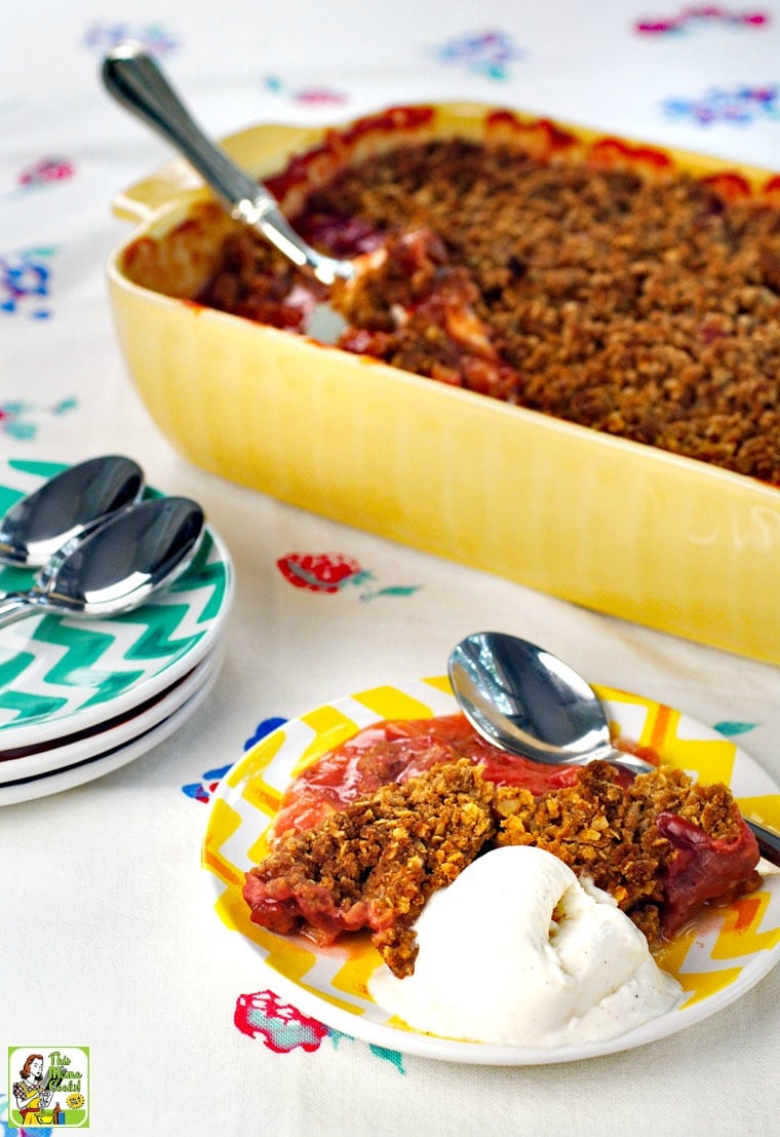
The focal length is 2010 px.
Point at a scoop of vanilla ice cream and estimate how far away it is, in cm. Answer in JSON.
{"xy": [525, 959], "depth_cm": 42.7}
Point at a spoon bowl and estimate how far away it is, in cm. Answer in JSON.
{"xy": [533, 703], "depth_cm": 51.4}
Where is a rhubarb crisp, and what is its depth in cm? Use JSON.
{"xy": [476, 817], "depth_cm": 46.6}
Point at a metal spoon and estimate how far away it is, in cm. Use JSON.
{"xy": [209, 157], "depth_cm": 65.4}
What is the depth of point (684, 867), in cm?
45.6
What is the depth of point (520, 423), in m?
0.538
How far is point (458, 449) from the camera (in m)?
0.554
